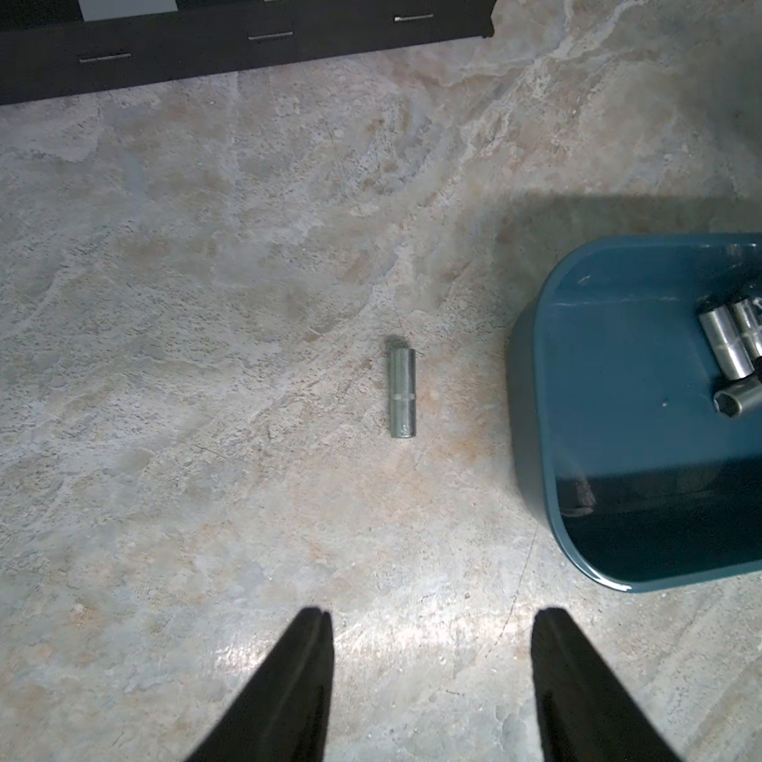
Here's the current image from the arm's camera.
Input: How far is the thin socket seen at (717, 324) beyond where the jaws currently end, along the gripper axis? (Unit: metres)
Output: approx. 0.207 m
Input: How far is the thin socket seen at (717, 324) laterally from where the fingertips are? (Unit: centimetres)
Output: 18.8 cm right
